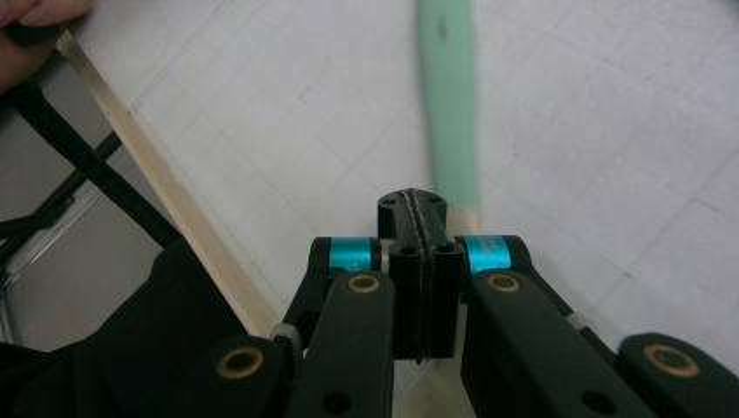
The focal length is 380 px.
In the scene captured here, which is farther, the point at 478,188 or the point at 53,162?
the point at 53,162

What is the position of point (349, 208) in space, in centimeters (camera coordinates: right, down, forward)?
(-0.7, 0.0, 12.4)

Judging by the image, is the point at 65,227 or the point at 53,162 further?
the point at 53,162

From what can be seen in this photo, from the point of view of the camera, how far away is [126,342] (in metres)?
0.242

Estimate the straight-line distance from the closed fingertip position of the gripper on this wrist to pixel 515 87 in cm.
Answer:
5.6

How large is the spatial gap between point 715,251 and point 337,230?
9.7cm

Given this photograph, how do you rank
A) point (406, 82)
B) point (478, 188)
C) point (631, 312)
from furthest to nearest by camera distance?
point (406, 82) → point (478, 188) → point (631, 312)

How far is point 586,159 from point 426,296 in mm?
62

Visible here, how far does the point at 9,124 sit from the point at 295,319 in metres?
2.092

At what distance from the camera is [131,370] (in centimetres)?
22.9

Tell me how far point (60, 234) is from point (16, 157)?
508mm

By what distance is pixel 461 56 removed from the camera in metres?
0.127

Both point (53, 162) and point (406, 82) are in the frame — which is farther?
point (53, 162)

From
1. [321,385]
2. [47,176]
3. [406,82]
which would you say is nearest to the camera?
[321,385]

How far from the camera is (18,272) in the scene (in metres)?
1.212

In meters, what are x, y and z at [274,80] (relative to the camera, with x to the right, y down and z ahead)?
(-0.039, -0.052, 0.156)

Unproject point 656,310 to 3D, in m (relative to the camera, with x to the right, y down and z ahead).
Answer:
(0.065, 0.024, 0.086)

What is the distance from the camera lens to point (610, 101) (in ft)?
0.342

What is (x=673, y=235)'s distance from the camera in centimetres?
8.9

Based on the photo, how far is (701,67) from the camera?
0.099 m

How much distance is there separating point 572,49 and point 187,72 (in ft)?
0.536

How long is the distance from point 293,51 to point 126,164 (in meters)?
1.273

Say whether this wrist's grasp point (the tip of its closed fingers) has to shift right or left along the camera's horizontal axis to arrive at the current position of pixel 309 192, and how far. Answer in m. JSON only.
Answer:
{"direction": "left", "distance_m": 0.030}

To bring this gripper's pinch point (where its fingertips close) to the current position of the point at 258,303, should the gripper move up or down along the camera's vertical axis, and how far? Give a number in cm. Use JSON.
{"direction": "down", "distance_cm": 2.8}

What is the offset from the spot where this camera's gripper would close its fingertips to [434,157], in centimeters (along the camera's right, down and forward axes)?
(1.1, -2.2, 0.6)

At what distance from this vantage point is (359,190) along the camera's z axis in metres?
0.124

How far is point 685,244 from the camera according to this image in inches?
3.46
